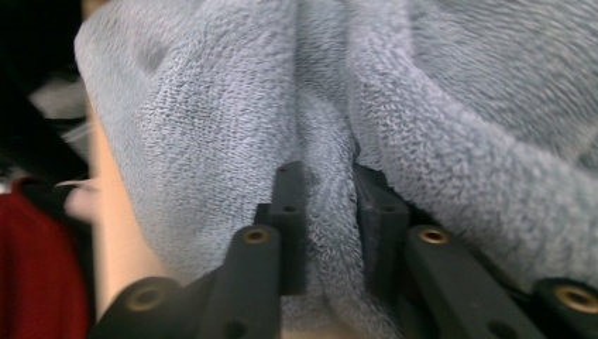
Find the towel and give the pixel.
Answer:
(457,106)

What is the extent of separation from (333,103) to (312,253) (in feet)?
0.166

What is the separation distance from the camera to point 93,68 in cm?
14.6

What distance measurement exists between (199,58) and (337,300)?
0.084m

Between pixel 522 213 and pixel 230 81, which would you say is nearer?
pixel 522 213

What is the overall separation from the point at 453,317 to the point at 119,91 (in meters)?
0.144

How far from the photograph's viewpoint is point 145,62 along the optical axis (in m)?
0.133

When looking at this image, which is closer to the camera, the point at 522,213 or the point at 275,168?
the point at 522,213

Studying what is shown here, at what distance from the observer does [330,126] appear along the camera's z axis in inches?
3.95

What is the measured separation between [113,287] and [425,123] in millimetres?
144

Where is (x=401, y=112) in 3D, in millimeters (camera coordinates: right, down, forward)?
(28, -15, 83)

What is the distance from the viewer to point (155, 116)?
0.329ft

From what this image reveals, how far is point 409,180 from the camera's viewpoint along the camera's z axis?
0.083m

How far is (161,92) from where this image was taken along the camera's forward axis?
0.101 metres

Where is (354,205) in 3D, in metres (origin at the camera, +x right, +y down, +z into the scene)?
(0.016, 0.010, 0.086)

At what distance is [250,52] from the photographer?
97mm

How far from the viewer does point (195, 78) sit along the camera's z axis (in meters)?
0.098

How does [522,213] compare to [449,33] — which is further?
[449,33]
